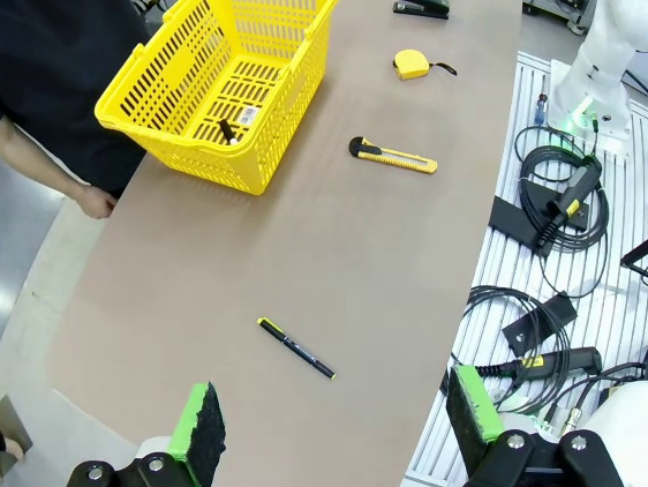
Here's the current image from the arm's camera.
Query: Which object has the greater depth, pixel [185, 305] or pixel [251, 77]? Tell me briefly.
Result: Comparing pixel [251, 77] and pixel [185, 305], the more distant object is pixel [251, 77].
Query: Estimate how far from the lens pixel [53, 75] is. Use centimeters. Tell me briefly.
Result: Measured from the camera, pixel [53, 75] is 60.5 cm away.
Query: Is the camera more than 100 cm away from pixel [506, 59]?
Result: No
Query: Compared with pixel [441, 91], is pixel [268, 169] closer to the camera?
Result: Yes
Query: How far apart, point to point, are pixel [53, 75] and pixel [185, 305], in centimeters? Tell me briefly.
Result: A string stretched from pixel [53, 75] to pixel [185, 305] would measure 49.1 cm.
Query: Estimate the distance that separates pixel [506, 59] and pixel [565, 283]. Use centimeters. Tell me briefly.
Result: From pixel [506, 59] to pixel [565, 283] it is 45.4 cm.
